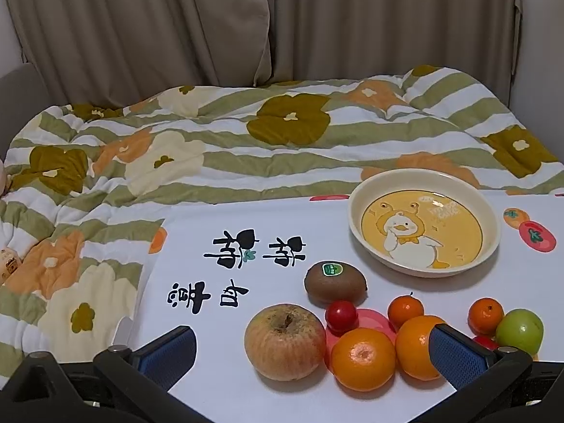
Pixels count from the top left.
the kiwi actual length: 6.4 cm.
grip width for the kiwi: 4.2 cm.
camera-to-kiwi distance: 37.0 cm.
